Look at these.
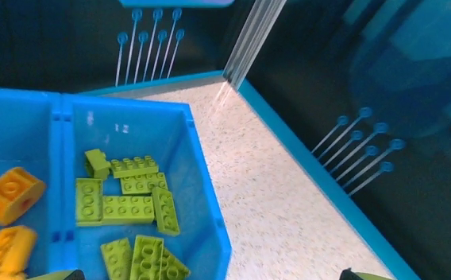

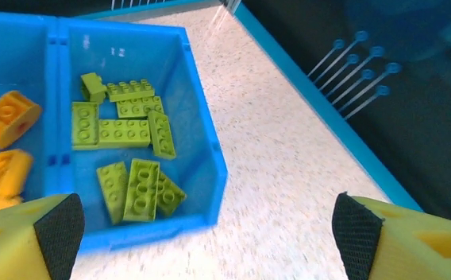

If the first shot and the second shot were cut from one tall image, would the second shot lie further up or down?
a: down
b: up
a
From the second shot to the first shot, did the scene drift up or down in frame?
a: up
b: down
b
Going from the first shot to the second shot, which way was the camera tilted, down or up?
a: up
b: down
b
